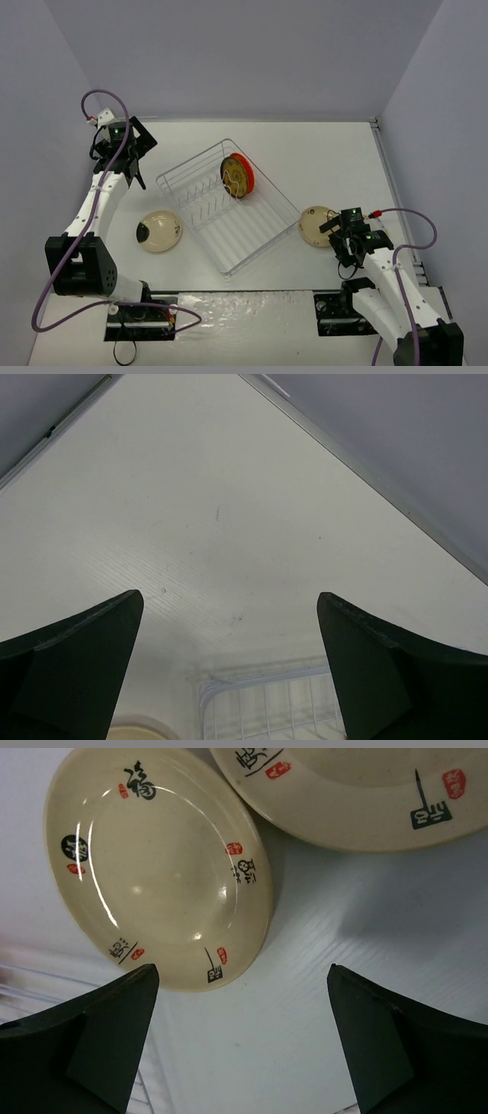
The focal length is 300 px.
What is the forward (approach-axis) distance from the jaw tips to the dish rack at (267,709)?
approximately 6 mm

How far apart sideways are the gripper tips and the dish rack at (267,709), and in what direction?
37 mm right

